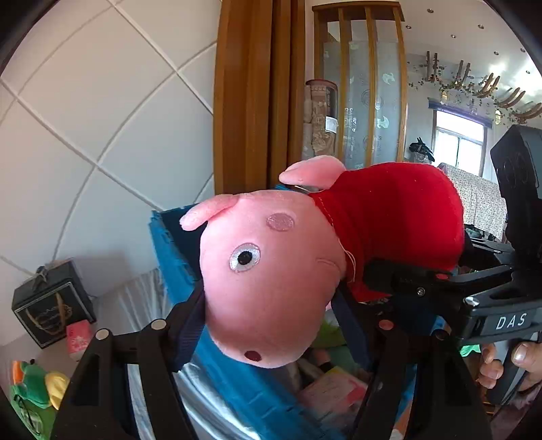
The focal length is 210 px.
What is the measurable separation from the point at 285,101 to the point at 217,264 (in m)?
0.938

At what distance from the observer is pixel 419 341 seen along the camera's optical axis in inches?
2.46

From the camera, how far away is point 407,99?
959 mm

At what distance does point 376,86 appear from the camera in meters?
1.050

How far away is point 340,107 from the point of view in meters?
1.219

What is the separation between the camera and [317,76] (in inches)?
47.35

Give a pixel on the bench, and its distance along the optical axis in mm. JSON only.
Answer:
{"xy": [115, 305], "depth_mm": 518}

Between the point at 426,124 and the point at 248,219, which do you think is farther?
the point at 426,124

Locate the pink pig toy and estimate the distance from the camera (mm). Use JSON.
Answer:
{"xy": [271, 284], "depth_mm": 94}

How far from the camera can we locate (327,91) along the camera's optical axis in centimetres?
103.2

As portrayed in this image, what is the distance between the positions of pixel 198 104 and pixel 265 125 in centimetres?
28.6

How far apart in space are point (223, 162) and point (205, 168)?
11.7cm

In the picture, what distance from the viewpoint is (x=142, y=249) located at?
2.201ft

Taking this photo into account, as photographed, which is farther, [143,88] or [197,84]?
[197,84]

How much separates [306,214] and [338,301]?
0.169ft

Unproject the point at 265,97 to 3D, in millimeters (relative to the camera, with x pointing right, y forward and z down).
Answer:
(-19, 731, -532)

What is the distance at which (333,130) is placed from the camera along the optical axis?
1.159 m

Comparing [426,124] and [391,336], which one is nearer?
[391,336]

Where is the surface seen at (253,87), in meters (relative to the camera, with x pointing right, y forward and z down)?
(-0.066, 0.676, -0.544)
